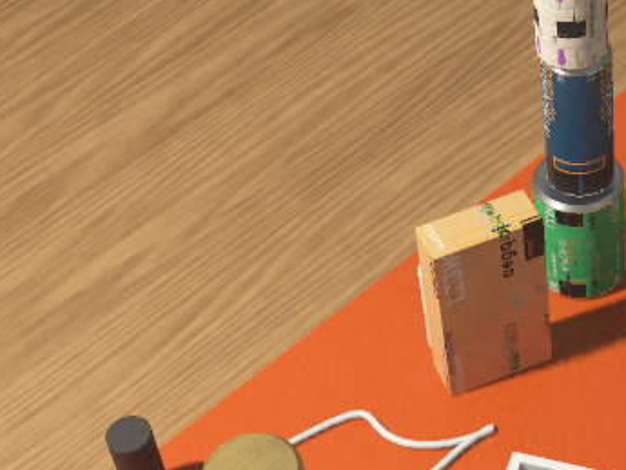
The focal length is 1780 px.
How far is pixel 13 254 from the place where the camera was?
2471 mm

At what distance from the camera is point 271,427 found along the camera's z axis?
142.4cm

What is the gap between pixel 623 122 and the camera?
160.8cm

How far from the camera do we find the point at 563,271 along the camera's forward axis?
1448mm

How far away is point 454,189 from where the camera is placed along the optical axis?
2.441 meters

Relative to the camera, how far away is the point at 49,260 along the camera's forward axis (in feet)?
8.053
